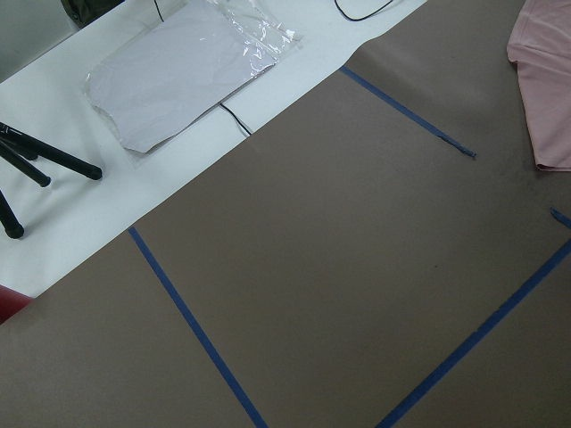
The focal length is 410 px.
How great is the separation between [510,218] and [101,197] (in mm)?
660

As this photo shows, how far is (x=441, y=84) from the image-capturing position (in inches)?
23.52

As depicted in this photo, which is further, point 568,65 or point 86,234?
point 86,234

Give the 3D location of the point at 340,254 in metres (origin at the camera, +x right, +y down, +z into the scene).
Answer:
(0.066, 0.047, 0.507)

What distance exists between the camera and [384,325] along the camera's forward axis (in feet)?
1.501

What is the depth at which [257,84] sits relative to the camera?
0.817 metres

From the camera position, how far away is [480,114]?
0.560 metres

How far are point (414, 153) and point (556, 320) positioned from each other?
0.830ft

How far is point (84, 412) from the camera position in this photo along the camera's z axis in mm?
478

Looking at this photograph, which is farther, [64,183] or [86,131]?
[86,131]

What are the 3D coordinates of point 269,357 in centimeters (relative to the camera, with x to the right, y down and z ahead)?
(-1.8, 15.8, 46.7)

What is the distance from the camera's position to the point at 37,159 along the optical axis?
32.78 inches

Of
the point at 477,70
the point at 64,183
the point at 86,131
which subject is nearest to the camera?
the point at 477,70

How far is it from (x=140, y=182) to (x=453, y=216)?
53.6 cm

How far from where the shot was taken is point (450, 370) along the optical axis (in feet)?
1.394

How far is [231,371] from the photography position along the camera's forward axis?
468 mm

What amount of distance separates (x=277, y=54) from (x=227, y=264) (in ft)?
1.652

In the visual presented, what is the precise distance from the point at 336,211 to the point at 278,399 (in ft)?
0.764

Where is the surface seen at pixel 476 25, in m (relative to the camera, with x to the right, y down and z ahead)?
(0.294, -0.295, 0.637)

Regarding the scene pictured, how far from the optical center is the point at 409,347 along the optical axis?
44.3 centimetres

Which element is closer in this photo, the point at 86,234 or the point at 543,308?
the point at 543,308

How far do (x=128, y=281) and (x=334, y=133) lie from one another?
13.65 inches

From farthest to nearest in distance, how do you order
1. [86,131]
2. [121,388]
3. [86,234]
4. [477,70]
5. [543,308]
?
[86,131], [86,234], [477,70], [121,388], [543,308]
